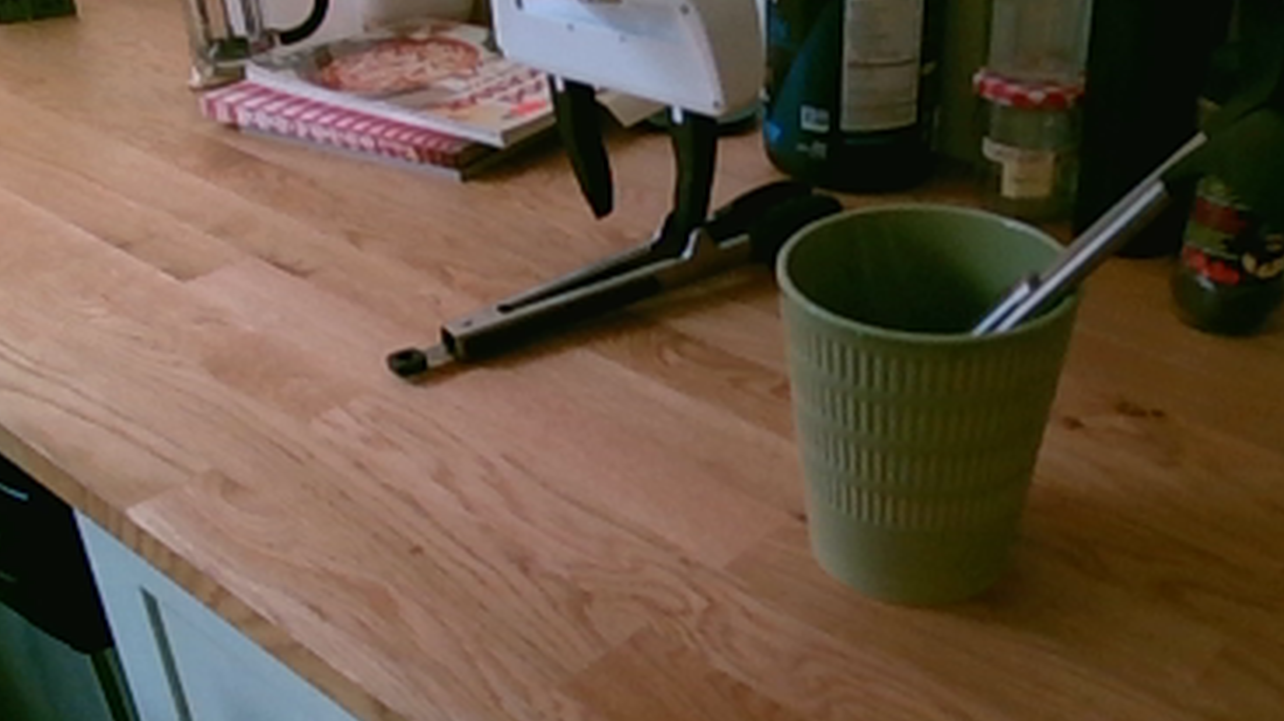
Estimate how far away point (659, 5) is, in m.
0.75
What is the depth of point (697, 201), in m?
0.84
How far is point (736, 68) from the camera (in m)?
0.76
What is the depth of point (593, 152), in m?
0.88
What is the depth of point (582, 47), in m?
0.82
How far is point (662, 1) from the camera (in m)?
0.74
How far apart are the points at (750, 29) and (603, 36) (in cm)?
9.7
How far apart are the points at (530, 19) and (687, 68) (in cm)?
13.4
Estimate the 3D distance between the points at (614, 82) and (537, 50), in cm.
6.8
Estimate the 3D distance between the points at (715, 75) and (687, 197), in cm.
9.8
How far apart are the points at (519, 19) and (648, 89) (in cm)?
11.3
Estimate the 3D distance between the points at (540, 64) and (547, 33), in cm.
2.5
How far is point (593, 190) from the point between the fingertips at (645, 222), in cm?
4.3
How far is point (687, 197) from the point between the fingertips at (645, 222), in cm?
6.4
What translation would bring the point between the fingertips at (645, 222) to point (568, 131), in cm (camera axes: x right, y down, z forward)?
-4.9, -5.7, -0.7
